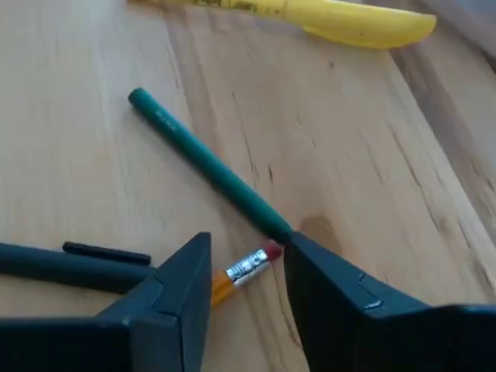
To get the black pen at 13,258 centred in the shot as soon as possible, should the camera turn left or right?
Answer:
Left
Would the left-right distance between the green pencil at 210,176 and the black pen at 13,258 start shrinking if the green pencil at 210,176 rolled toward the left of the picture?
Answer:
Yes
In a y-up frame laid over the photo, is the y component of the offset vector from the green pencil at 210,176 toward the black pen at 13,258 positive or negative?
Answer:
Negative
